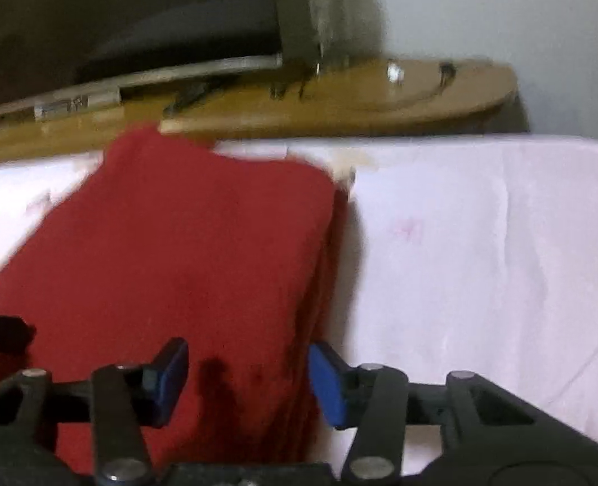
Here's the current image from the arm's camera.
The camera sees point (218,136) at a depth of 69.2 cm.
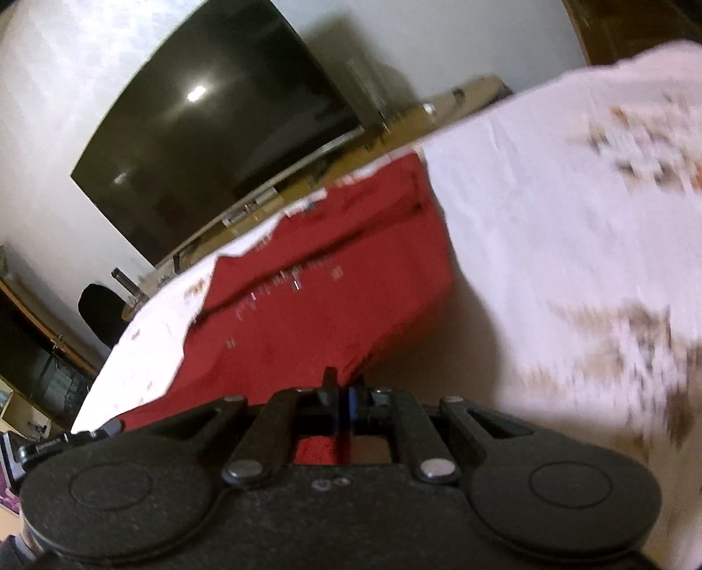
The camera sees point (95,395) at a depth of 65.5 cm.
